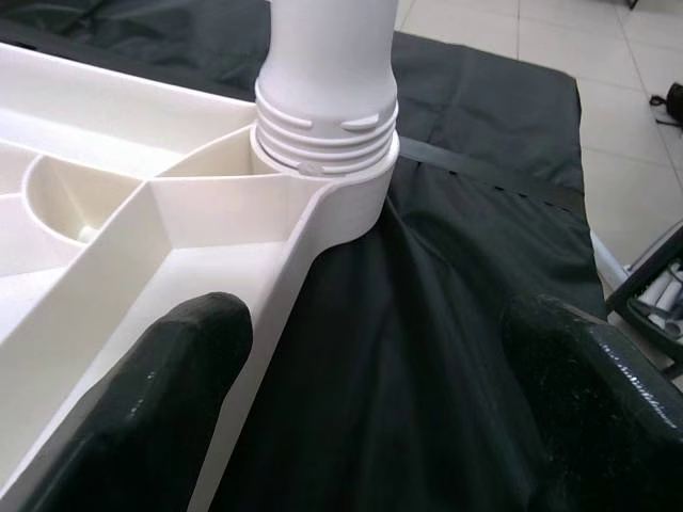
The camera sees the leg at x=326, y=64 at a depth of 175mm.
In the comparison between the surface at x=478, y=69 and the surface at x=25, y=224, the closer to the camera is the surface at x=25, y=224.
Measured in 3D, the distance from the leg at x=326, y=64 to the surface at x=478, y=69 is 296mm.
Between the surface at x=318, y=282 and the surface at x=275, y=95, the one more in the foreground is the surface at x=275, y=95.
As the crow flies, the surface at x=604, y=361 to the surface at x=388, y=332 is 141mm.
